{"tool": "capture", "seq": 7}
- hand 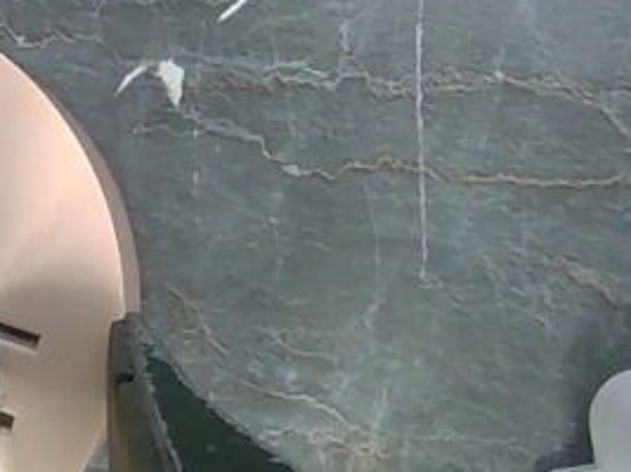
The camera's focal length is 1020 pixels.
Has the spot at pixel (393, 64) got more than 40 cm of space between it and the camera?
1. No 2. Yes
1

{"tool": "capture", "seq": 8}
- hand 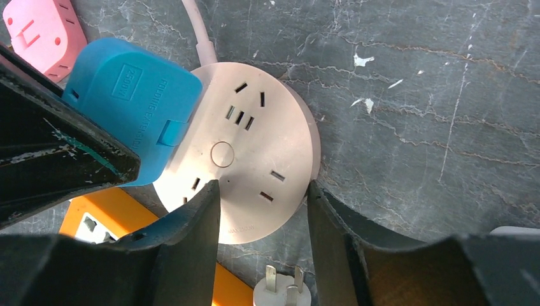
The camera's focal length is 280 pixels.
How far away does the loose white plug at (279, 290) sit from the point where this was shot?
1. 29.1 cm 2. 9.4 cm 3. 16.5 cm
3

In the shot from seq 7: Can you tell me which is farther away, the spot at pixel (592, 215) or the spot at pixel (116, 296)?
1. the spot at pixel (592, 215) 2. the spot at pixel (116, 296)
1

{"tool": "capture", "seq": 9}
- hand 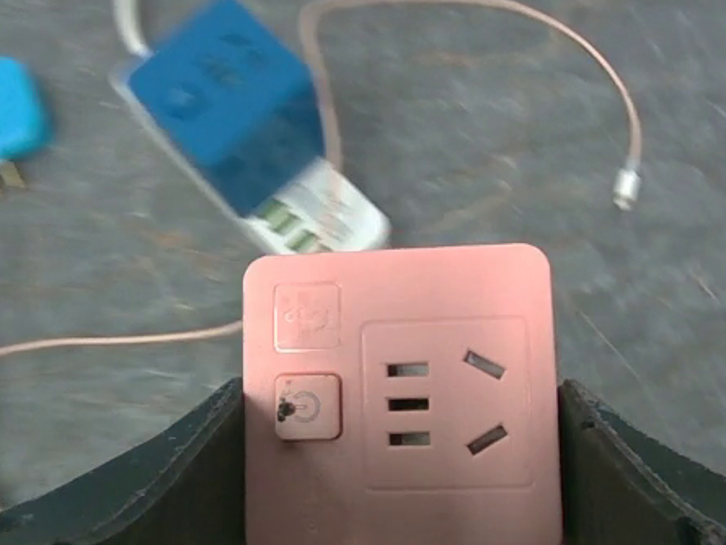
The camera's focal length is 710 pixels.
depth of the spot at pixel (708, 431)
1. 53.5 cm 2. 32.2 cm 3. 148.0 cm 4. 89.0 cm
2

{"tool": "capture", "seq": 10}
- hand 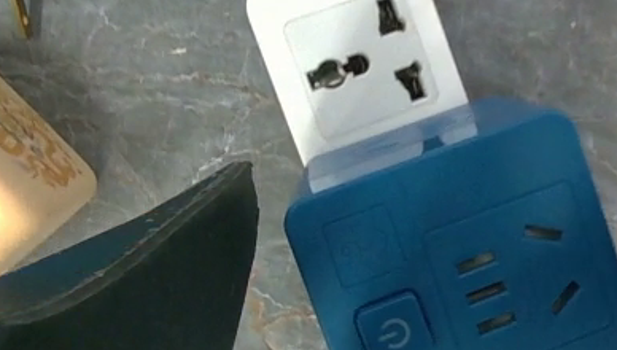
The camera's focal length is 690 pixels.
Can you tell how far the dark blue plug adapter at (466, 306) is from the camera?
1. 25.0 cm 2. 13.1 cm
2

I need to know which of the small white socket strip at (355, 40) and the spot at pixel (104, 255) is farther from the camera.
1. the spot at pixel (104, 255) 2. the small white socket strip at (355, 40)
2

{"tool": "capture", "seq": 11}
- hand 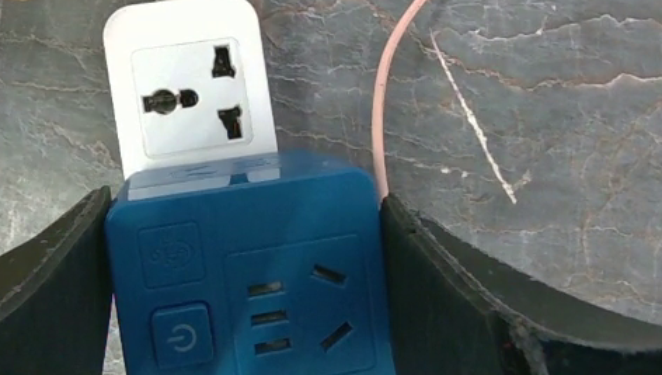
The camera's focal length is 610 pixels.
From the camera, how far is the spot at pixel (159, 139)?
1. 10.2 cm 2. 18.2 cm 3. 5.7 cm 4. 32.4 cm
2

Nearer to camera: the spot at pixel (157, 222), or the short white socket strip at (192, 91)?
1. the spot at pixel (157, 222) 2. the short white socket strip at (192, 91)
1

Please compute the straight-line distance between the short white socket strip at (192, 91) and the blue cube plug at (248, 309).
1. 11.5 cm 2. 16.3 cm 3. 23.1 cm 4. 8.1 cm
4

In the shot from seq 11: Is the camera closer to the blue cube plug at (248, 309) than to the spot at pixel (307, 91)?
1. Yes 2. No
1

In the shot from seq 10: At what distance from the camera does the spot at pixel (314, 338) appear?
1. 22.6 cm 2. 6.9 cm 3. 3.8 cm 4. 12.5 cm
1

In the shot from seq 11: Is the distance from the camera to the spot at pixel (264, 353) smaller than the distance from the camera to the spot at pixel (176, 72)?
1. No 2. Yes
2

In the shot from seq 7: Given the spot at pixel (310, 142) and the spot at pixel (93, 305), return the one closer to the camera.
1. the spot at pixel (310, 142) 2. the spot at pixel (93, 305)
2

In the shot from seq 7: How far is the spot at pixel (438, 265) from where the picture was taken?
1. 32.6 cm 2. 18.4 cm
2

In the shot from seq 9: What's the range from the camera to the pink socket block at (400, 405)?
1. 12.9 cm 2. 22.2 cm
1

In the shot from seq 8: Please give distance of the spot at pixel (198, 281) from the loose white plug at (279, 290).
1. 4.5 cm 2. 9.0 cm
2

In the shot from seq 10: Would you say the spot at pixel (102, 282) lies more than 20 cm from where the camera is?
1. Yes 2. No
2

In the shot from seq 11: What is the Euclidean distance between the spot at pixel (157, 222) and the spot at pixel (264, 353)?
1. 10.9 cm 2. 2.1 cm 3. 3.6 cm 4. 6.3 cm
3

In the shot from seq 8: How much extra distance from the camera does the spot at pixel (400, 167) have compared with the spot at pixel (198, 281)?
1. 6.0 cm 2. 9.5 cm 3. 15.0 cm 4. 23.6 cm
1

